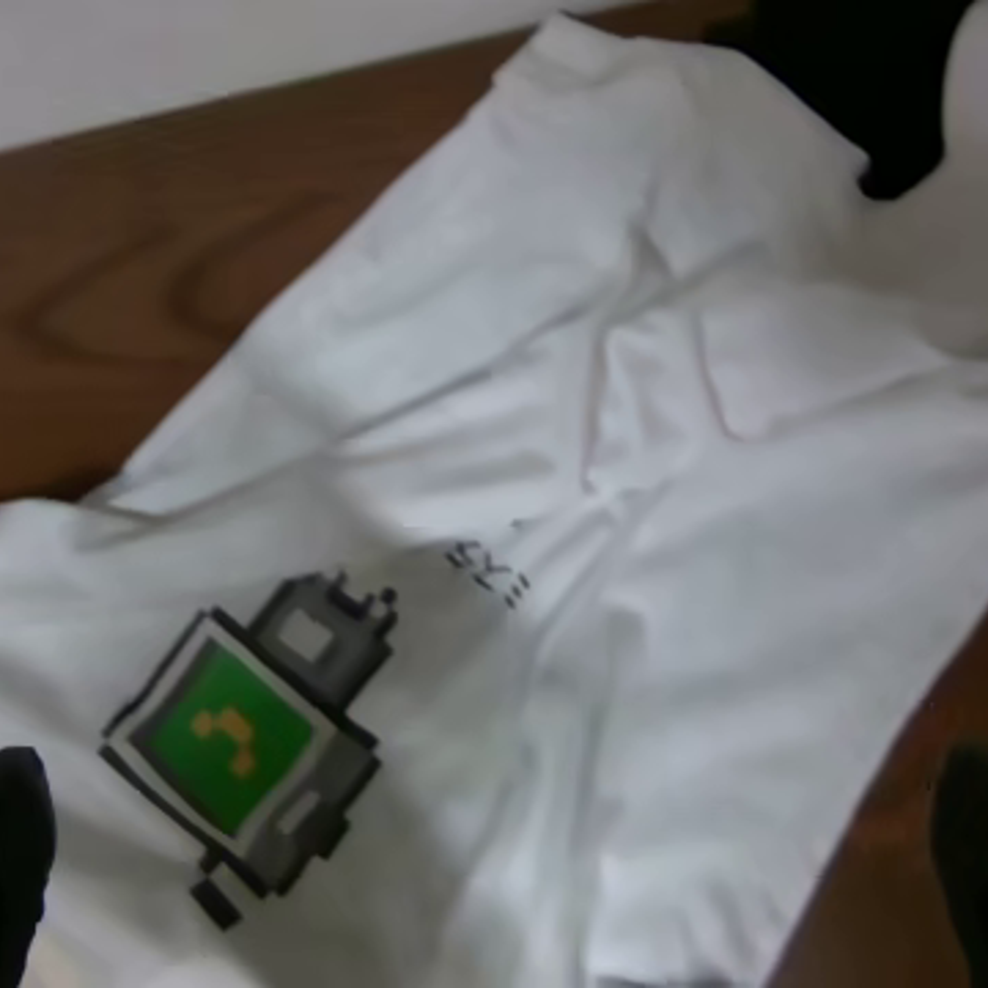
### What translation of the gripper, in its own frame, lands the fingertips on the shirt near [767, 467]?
10.3 centimetres right / 5.7 centimetres down / 23.1 centimetres forward

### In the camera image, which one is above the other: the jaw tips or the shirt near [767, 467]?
The shirt near [767, 467]

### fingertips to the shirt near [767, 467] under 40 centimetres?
Yes

